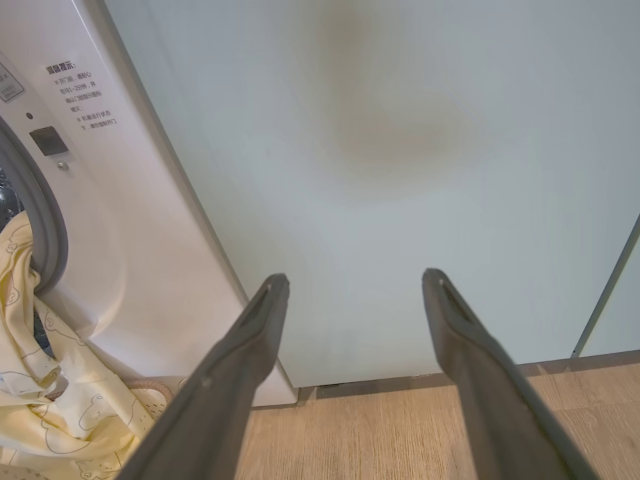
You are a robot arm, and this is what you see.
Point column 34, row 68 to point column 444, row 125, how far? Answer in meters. 0.295
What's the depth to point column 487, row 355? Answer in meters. 0.070
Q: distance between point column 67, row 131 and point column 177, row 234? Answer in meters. 0.115
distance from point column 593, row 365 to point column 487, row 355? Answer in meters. 0.633
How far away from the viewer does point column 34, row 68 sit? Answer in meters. 0.236
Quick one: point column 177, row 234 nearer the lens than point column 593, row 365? Yes.
